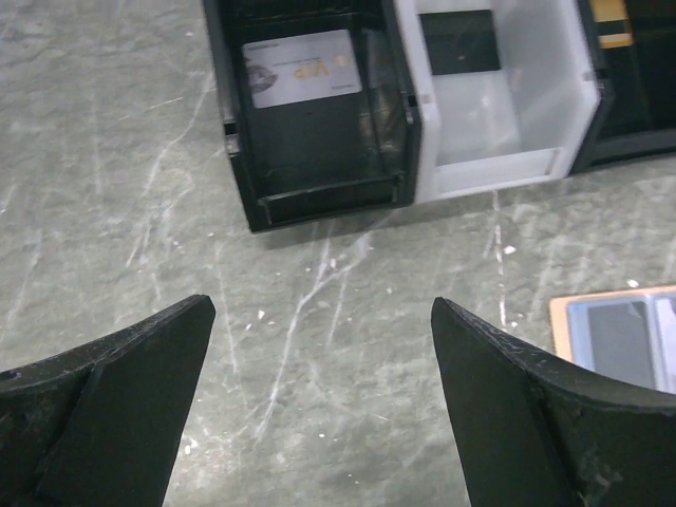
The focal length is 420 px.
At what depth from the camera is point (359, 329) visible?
0.320 meters

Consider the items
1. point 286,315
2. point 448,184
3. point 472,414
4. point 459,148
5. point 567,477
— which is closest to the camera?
point 567,477

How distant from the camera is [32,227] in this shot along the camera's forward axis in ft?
0.994

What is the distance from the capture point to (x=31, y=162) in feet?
1.005

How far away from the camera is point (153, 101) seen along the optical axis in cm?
31.8

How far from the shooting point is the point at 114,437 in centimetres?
9.1

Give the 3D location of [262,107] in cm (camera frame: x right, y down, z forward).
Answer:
(-5.9, -11.7, 32.4)

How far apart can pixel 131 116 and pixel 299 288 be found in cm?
18.5

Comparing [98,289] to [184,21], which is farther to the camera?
[184,21]

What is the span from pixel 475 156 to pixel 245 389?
258 millimetres

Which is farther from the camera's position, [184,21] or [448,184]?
[184,21]

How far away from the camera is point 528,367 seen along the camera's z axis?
8.8 cm

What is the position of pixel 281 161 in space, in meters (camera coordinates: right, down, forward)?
(-0.043, -0.074, 0.321)

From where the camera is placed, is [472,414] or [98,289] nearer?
[472,414]

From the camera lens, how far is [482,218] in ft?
1.104

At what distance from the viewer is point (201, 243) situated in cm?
31.4

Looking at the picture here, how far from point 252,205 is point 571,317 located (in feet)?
0.883

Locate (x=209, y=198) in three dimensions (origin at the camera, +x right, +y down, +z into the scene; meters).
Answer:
(-0.098, -0.045, 0.317)

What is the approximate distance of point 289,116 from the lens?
324mm

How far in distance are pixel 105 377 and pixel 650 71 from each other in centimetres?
46.1

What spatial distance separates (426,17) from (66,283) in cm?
35.3

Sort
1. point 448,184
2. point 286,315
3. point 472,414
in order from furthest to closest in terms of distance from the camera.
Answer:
point 286,315, point 448,184, point 472,414

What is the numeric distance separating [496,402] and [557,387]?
0.086ft
